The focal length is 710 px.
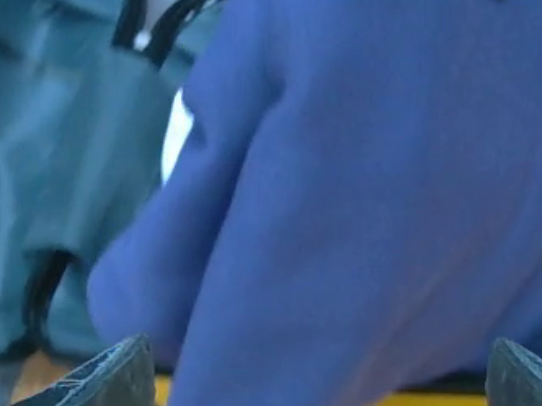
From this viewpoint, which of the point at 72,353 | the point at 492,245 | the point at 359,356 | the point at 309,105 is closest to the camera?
the point at 309,105

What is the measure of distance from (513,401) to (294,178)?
9.8 cm

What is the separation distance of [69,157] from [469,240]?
408 millimetres

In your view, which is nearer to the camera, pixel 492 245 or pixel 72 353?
pixel 492 245

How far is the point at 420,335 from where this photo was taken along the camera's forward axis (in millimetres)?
256

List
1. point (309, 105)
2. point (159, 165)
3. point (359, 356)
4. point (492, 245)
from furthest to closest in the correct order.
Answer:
point (159, 165) → point (492, 245) → point (359, 356) → point (309, 105)

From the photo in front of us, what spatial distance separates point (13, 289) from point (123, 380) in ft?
1.405

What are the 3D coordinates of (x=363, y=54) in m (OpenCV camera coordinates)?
(0.026, -0.040, 0.197)

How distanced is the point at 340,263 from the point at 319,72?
57 mm

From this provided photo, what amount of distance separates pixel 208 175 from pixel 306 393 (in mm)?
77

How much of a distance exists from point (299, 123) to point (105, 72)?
45.7cm

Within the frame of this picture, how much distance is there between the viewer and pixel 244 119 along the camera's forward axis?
0.701 feet

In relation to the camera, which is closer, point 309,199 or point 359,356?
point 309,199

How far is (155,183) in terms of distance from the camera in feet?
1.987

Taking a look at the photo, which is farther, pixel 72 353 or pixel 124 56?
pixel 124 56

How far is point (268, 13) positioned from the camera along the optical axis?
20.4 cm

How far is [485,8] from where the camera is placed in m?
0.219

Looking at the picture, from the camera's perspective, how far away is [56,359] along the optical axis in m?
0.459

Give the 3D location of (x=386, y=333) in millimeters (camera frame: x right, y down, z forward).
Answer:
(39, 44, 233)

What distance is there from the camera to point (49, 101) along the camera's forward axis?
0.614 metres

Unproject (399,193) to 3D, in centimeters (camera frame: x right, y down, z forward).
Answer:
(3.9, -0.3, 21.1)

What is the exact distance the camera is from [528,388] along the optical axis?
4.50 inches

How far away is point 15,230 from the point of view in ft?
1.804
